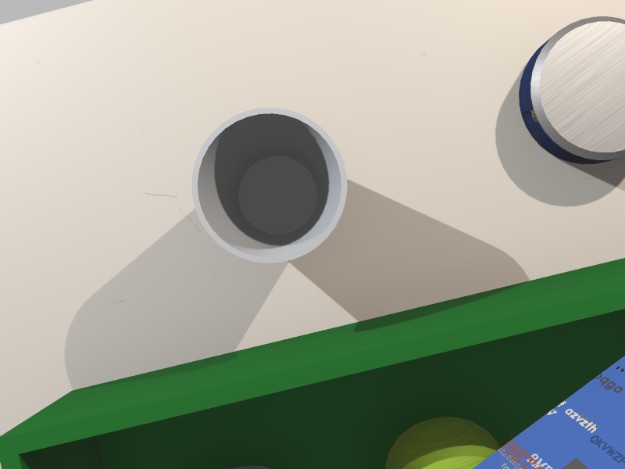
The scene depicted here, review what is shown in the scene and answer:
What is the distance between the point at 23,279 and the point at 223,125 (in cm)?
18.7

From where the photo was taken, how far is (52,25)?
0.496 metres

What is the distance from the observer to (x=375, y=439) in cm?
49.2

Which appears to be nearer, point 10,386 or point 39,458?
point 39,458

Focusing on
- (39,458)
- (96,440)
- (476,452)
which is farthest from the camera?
(96,440)

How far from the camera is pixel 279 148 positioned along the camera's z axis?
0.471m

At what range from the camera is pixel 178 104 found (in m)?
0.495

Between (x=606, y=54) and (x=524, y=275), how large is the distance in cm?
14.1

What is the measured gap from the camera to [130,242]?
0.495 m

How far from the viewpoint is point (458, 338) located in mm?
375

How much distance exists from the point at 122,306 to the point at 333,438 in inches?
6.16

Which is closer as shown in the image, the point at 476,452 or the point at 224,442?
the point at 476,452

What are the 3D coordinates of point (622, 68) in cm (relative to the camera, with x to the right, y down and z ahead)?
(18.1, -9.7, 46.0)

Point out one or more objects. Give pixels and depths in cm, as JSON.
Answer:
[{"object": "cup", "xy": [269, 185], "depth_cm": 49.1}]

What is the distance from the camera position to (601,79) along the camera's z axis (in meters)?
0.460

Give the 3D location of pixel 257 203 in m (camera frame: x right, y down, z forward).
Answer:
(-0.034, -0.019, 0.491)

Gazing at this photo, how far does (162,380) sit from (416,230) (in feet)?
0.590

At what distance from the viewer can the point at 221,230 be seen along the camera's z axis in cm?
41.2
